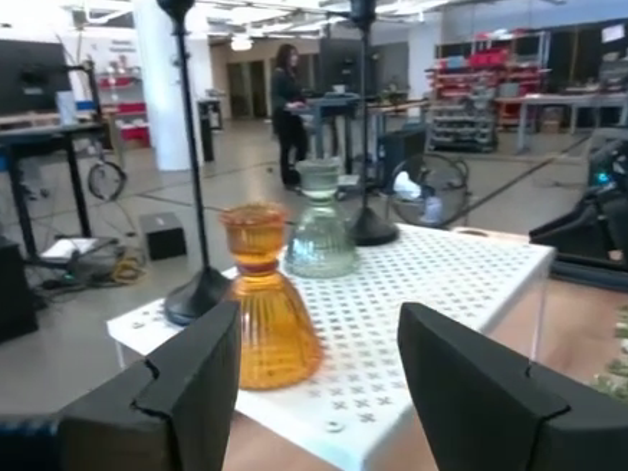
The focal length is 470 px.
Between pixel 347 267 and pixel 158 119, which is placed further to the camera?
pixel 158 119

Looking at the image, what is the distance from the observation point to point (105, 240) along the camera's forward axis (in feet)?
10.542

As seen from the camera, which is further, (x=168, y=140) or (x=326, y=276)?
(x=168, y=140)

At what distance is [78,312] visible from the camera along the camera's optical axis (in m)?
2.507

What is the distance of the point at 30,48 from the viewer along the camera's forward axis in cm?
268.9

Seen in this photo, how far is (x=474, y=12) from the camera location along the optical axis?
199.76 inches

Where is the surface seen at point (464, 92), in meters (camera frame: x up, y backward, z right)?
(1.600, -5.339, 1.678)

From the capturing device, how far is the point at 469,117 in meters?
5.450

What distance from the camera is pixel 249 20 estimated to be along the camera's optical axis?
5.216m

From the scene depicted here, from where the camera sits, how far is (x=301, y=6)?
5.234 metres

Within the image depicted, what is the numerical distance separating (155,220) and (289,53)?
7.213 ft

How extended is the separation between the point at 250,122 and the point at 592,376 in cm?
579.1

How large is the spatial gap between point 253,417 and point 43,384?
2.042 metres

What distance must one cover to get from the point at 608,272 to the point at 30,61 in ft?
10.302

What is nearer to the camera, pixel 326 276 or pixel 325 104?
pixel 326 276

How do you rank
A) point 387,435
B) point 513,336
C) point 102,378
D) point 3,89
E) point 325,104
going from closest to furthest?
point 387,435 → point 513,336 → point 102,378 → point 3,89 → point 325,104

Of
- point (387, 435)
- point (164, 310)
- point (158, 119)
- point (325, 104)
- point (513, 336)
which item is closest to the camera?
point (387, 435)

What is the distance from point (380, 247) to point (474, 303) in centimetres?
13.4

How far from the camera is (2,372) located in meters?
1.958

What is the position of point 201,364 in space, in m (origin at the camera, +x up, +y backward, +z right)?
(-0.020, -0.072, -0.018)

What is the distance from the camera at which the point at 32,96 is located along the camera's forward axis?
2.725 meters

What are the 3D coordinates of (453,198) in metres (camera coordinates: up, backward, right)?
(0.277, -3.604, 1.047)

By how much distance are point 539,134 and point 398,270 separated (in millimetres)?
6290
